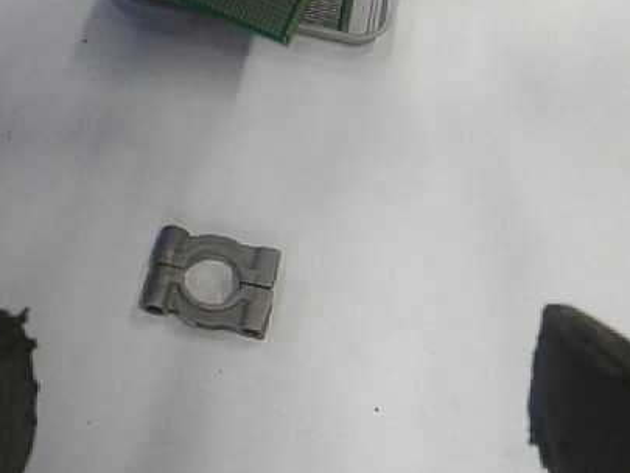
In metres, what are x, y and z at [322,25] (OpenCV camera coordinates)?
(0.004, -0.114, 0.407)

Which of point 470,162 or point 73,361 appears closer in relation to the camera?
point 73,361

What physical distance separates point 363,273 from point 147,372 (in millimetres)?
104

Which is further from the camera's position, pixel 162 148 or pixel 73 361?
pixel 162 148

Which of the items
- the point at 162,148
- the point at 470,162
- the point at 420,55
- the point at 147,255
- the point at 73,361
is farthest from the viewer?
the point at 420,55

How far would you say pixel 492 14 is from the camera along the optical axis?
43.4cm

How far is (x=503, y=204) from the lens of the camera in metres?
0.37

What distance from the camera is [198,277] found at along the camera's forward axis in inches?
12.97

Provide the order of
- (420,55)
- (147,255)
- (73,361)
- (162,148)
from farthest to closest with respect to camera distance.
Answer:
(420,55), (162,148), (147,255), (73,361)

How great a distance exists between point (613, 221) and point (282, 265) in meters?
0.16

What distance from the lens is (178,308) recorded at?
0.32 m

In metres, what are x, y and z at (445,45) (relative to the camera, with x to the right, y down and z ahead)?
(0.072, -0.105, 0.418)

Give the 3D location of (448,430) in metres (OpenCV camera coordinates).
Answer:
(0.054, 0.078, 0.320)

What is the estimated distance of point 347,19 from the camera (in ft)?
1.35

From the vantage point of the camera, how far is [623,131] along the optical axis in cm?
40.7

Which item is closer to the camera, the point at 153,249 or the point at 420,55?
the point at 153,249

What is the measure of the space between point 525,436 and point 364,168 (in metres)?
0.14

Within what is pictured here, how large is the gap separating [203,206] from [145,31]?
0.356 feet

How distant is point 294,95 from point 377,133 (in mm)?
46

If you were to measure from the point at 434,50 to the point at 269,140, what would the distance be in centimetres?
11.2

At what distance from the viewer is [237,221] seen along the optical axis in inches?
13.71

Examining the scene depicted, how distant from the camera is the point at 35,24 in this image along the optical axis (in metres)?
0.38

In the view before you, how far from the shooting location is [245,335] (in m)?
0.32
